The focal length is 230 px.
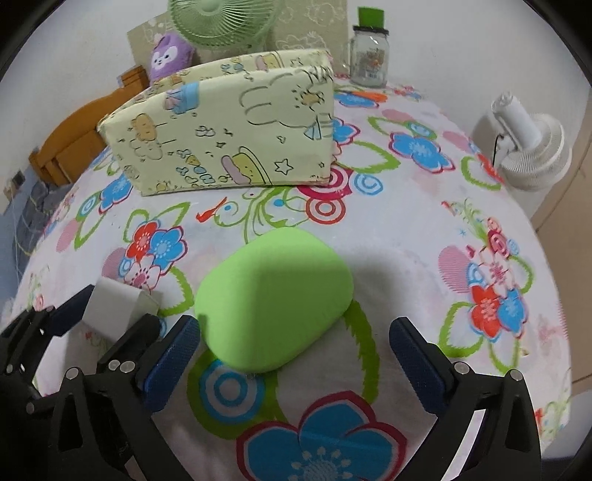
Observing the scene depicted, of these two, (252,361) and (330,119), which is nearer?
(252,361)

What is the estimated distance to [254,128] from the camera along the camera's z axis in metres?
0.13

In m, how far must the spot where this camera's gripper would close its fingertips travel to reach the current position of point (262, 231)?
0.06

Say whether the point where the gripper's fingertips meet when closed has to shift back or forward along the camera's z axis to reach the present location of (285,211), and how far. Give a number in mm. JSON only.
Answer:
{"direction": "forward", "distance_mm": 39}

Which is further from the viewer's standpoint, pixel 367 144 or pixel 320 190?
pixel 367 144

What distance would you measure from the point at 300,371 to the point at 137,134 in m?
0.20

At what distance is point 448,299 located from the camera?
0.390ft

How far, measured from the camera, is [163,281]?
0.465 feet

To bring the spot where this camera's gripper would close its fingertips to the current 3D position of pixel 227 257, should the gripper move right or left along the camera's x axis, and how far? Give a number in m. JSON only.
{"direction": "left", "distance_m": 0.046}

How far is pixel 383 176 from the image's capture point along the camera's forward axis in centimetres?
18.4

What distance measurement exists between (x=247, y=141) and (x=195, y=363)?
14.6cm

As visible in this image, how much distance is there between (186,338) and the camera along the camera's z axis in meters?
0.09

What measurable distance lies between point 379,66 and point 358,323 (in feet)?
1.52

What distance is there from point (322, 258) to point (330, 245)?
18 mm

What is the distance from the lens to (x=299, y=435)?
0.285ft

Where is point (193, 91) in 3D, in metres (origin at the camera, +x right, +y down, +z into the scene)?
(-0.064, -0.103, 0.107)

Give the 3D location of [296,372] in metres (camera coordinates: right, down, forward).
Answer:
(0.001, 0.061, 0.107)

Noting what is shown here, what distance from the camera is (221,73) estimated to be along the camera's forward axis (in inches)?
7.99

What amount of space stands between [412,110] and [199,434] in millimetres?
459

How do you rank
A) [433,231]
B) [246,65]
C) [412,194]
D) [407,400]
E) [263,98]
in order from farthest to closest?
[246,65]
[412,194]
[433,231]
[263,98]
[407,400]

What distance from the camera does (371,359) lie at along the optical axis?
0.11 meters

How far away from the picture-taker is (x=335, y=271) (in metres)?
0.13

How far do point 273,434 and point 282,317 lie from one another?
64mm

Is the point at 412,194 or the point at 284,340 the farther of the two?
the point at 412,194

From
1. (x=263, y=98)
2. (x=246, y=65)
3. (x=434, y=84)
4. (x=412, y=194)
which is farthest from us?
(x=434, y=84)

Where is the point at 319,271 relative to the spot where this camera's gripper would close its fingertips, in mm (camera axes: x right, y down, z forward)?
(13, -26, 1)

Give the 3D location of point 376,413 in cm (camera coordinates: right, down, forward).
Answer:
(4.2, 8.1, 9.0)
